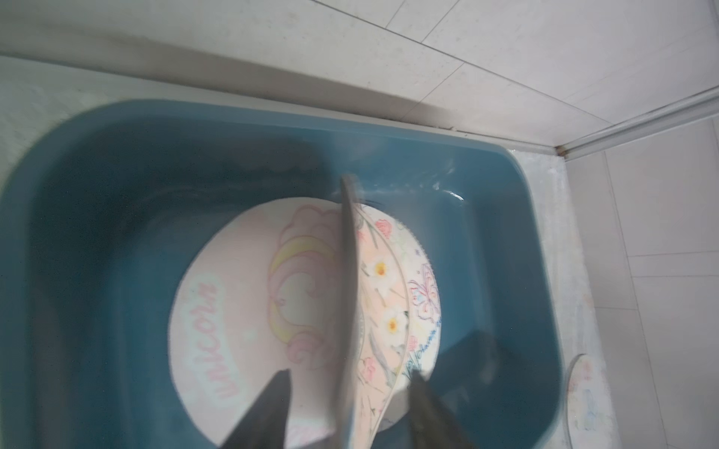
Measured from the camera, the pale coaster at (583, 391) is 42.2 cm away.
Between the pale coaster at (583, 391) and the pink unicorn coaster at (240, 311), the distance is 56.9 cm.
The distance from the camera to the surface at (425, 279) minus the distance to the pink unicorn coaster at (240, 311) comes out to 8.7 cm.
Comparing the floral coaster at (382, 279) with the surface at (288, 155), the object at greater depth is the floral coaster at (382, 279).
